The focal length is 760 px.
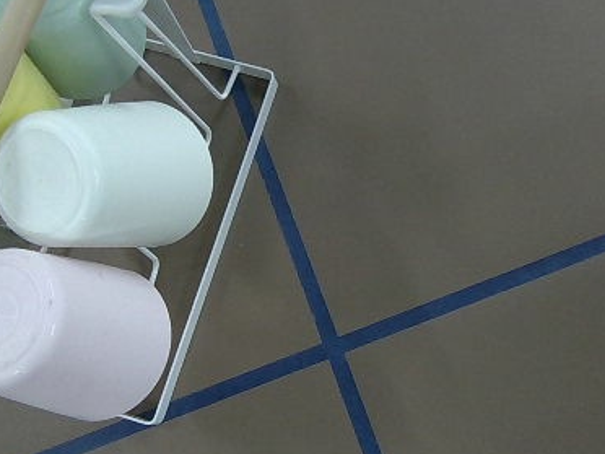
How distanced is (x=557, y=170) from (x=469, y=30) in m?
0.107

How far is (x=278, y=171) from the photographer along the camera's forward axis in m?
0.479

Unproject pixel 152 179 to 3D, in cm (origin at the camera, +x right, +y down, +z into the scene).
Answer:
(-6.8, -2.1, 34.8)

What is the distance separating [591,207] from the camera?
0.444m

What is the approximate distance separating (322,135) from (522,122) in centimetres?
12.4

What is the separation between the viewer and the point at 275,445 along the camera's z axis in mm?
439

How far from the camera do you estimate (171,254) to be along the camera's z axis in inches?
18.70

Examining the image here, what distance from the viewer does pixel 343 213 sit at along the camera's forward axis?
46.6 cm

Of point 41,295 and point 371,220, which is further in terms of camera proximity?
point 371,220

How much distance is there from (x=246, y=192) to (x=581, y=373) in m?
0.227

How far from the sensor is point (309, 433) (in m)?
0.438

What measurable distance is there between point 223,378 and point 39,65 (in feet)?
0.666

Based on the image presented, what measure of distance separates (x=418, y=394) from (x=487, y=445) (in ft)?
0.153

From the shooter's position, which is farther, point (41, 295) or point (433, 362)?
point (433, 362)

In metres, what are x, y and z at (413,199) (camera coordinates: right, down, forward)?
(0.068, -0.017, 0.462)

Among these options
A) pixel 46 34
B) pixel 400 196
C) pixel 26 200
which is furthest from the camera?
pixel 400 196

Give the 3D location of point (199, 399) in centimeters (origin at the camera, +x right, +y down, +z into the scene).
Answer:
(-6.1, 10.3, 45.2)

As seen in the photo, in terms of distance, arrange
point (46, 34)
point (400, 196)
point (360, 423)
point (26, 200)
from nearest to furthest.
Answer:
1. point (26, 200)
2. point (46, 34)
3. point (360, 423)
4. point (400, 196)

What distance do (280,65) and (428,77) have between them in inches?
3.79

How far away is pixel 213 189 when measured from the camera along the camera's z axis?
1.575 ft

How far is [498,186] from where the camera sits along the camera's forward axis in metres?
0.456

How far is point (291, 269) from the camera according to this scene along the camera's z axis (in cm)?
46.3

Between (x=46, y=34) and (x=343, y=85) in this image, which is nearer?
(x=46, y=34)
